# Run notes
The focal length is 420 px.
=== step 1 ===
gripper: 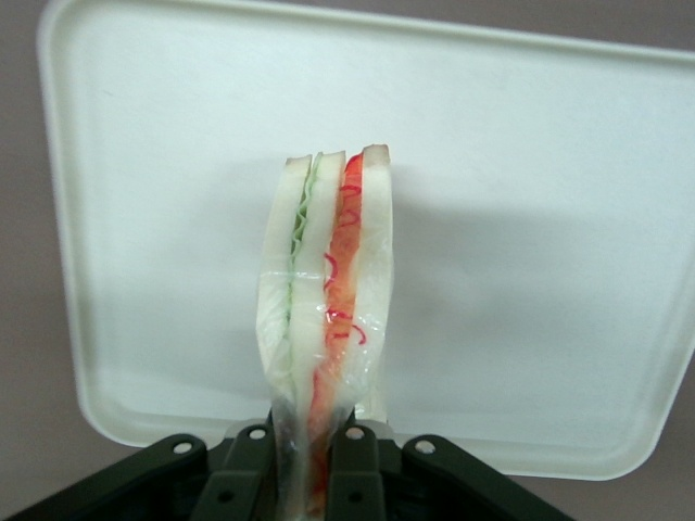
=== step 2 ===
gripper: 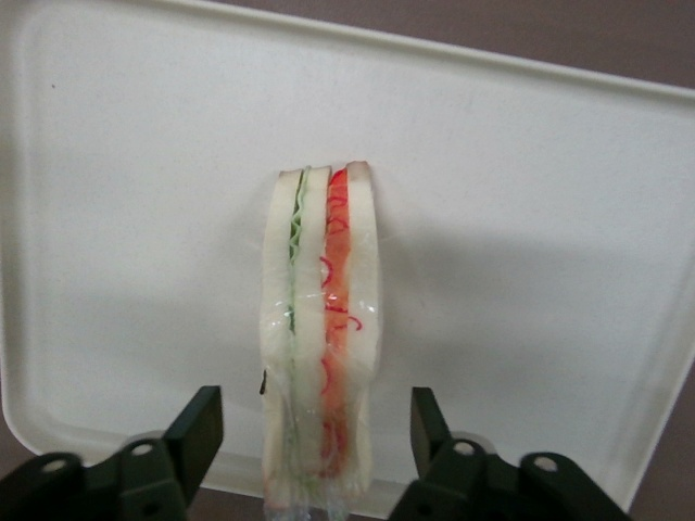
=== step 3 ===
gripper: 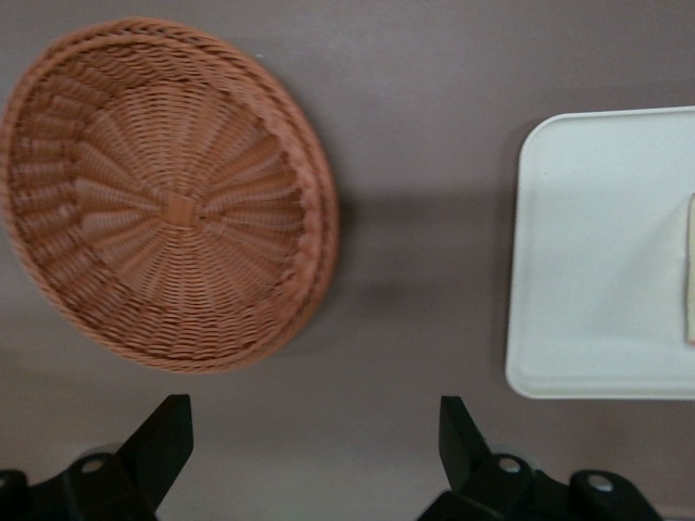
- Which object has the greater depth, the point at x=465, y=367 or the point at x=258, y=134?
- the point at x=465, y=367
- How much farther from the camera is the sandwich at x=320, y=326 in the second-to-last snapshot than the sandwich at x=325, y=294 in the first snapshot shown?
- 0.03 m
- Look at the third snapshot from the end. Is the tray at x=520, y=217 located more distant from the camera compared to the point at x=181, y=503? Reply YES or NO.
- YES
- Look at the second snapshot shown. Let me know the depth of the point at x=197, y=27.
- 0.20 m
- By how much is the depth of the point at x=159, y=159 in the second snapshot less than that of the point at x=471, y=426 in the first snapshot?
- 0.07 m
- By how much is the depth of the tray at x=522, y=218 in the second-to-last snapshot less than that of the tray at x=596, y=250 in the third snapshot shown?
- 0.15 m
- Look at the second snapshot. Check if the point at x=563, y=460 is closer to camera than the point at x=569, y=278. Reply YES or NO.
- YES
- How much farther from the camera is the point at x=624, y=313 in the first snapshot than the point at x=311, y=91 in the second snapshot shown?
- 0.05 m
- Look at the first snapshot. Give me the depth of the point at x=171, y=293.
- 0.26 m
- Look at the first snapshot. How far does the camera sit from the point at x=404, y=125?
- 0.23 m
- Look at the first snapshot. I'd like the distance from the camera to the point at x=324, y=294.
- 0.13 m
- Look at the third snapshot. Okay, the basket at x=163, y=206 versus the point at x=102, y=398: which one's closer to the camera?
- the basket at x=163, y=206
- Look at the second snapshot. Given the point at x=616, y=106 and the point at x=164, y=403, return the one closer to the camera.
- the point at x=616, y=106
